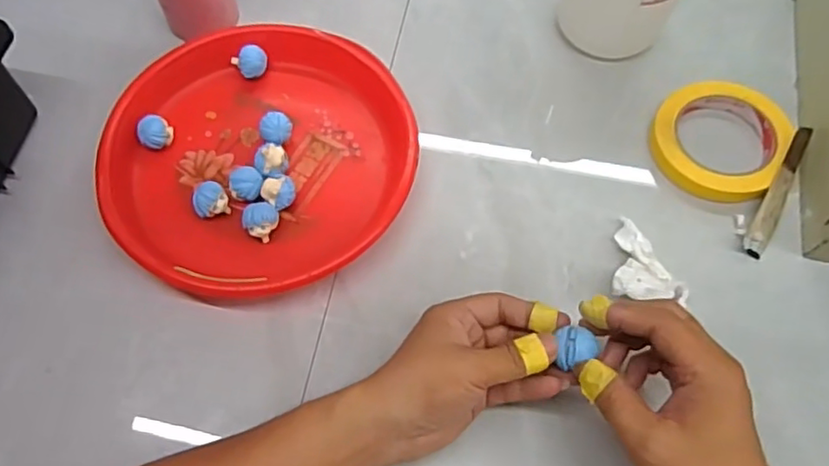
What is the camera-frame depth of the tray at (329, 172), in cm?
50.9
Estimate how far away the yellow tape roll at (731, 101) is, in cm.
49.8
